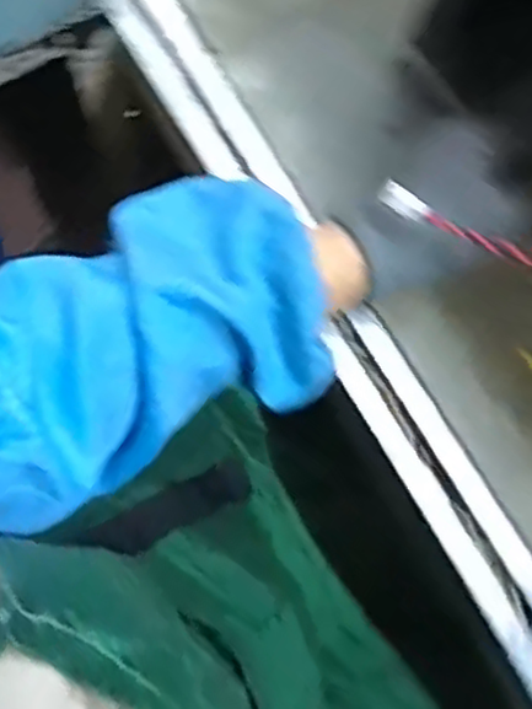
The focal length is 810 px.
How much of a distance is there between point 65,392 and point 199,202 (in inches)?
4.64

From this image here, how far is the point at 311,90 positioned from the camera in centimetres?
53.0

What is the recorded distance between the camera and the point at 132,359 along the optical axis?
366mm

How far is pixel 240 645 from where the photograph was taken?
513 mm

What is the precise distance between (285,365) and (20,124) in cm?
61.2

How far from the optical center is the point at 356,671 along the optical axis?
592mm

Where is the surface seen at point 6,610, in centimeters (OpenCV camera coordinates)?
(-8.0, 7.5, 26.0)

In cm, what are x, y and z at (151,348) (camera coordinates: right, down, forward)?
(-5.2, -0.5, 36.7)

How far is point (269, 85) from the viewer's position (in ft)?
1.733

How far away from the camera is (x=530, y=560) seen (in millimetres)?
513

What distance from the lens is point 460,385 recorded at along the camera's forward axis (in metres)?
0.526

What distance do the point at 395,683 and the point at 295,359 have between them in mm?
308

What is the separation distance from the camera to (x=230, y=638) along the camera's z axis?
0.512 meters

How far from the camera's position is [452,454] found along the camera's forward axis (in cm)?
52.9

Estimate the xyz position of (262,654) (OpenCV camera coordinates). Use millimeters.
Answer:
(-7, 165, 520)

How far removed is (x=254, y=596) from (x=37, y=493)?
0.746 ft
